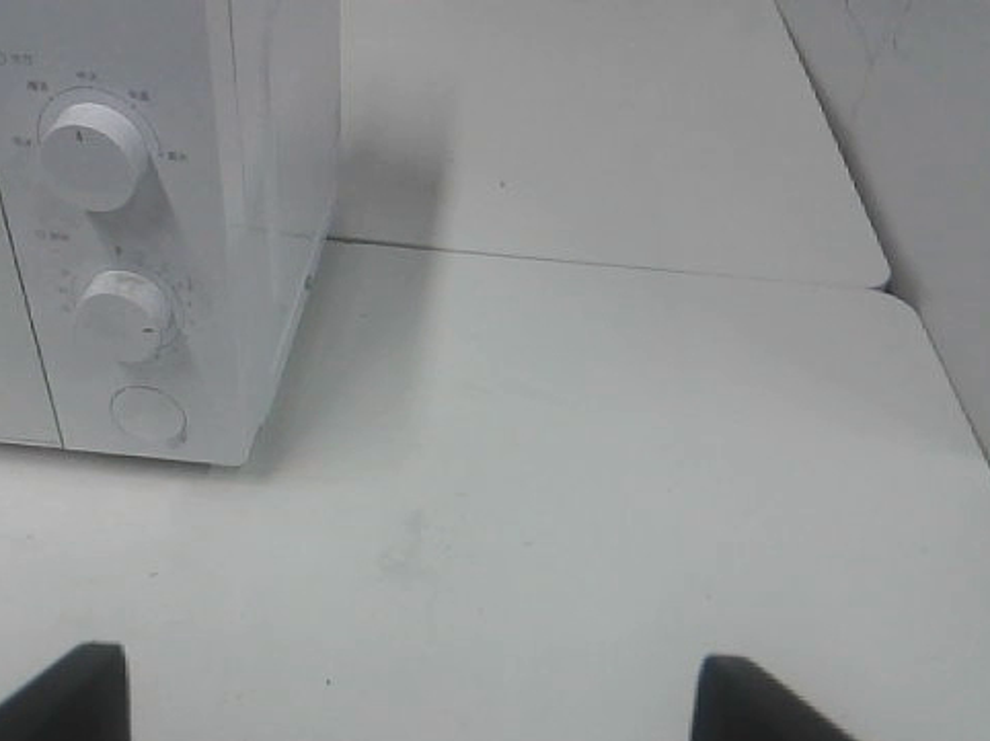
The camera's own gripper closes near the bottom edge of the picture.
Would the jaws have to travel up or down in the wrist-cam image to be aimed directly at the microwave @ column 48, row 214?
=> The gripper should go up.
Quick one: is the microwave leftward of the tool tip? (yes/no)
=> Yes
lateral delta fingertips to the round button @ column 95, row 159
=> Maybe 11.6 cm to the left.
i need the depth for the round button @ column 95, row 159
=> 38.7 cm from the camera.
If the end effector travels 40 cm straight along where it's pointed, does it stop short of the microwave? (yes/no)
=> No
